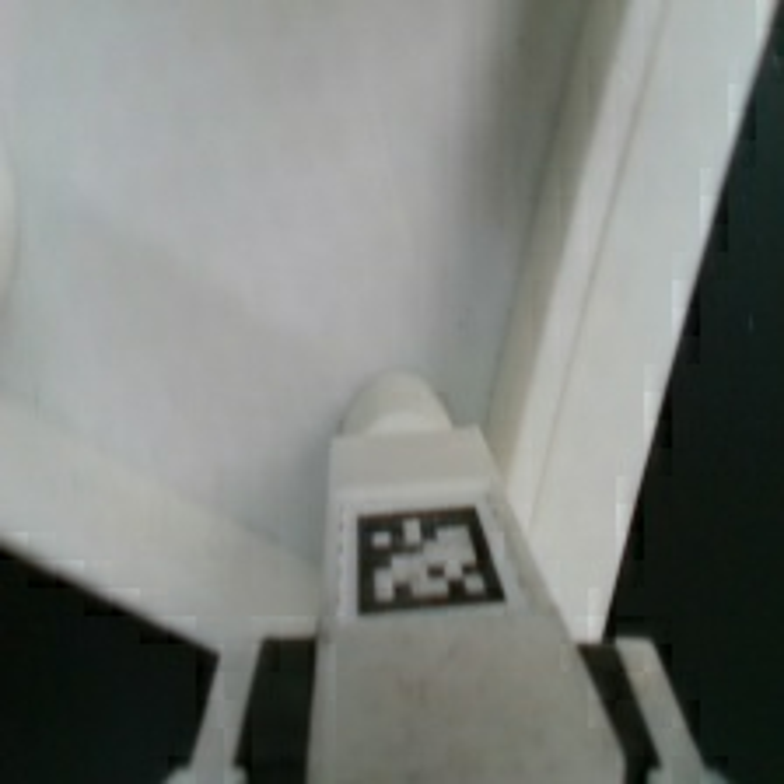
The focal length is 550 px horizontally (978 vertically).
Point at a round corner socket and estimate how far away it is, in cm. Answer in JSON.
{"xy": [393, 404], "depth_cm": 12.9}
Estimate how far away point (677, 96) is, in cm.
11.2
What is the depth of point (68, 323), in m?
0.138
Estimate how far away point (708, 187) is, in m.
0.114
